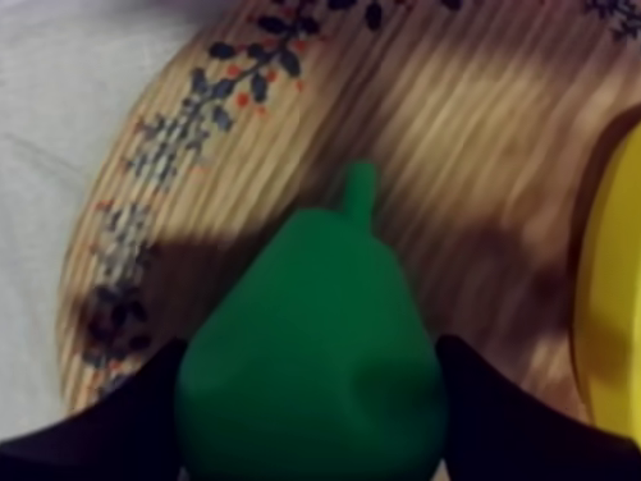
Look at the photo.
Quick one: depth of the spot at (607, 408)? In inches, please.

approximately 5.0 in

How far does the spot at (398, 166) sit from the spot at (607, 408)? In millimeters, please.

approximately 98 mm

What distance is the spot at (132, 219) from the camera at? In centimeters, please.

approximately 13.6 cm

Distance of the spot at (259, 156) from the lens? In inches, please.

approximately 5.3 in

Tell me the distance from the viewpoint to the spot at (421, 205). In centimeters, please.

approximately 13.8 cm

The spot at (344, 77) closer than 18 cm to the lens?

yes

